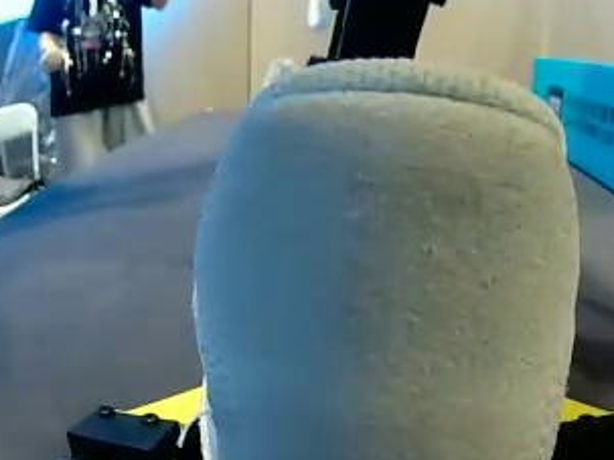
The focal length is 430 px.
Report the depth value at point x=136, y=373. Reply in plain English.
Roughly 17.1 cm from the viewpoint.
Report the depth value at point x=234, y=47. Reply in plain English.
Roughly 183.8 cm from the viewpoint.
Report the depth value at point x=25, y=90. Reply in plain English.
Roughly 176.6 cm from the viewpoint.
